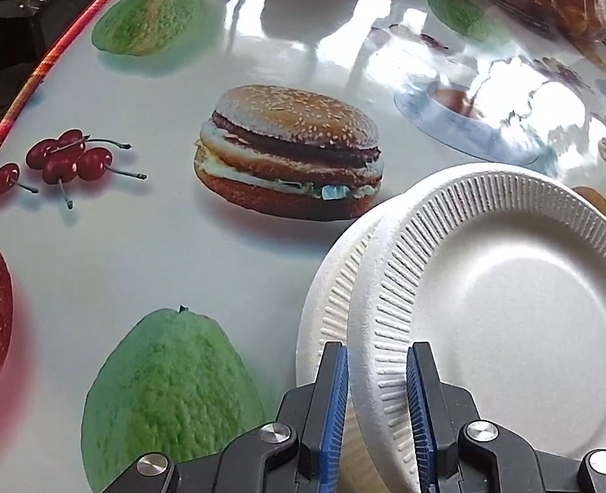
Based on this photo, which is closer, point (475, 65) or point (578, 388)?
point (578, 388)

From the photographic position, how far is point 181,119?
19.3cm

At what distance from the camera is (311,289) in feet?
0.52

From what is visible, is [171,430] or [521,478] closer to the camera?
[521,478]

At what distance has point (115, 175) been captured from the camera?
0.17 m

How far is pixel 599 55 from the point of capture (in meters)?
0.39

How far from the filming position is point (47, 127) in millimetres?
175

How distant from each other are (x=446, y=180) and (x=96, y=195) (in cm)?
15.3

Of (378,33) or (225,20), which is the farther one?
(378,33)

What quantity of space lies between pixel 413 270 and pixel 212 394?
0.09 m

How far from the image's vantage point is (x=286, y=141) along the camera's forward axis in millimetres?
200

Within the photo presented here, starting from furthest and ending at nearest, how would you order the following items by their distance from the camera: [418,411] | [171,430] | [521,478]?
[171,430] > [418,411] > [521,478]

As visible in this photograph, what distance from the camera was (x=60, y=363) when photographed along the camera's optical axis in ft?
0.44

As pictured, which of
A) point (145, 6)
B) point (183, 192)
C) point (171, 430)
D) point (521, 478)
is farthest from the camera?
point (145, 6)

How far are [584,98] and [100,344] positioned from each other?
43.0 centimetres

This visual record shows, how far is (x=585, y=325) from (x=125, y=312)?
20.3cm

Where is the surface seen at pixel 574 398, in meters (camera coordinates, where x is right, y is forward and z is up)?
(0.115, 0.137, -0.067)

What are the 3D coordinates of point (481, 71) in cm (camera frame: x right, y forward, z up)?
(13.4, 27.1, 13.8)

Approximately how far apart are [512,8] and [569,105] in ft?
0.54

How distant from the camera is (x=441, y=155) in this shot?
0.715ft

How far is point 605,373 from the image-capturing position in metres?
0.14

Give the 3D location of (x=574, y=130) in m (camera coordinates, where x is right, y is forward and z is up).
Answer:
(0.222, 0.271, 0.100)

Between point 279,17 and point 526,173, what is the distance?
0.19 m
